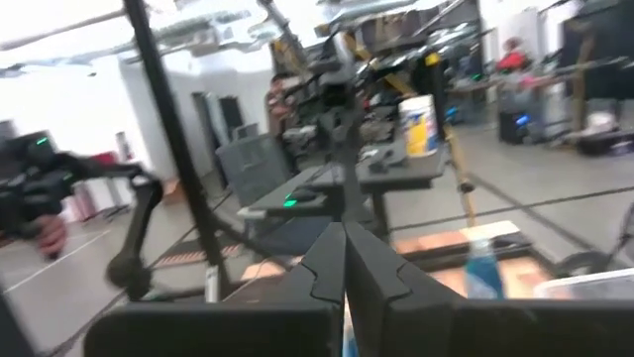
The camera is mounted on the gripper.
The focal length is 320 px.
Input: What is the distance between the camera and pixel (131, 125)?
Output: 5.0 metres
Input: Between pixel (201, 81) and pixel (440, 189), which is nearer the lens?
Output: pixel (440, 189)
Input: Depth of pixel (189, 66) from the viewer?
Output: 5.1 metres
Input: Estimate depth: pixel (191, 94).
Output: 5.1 metres
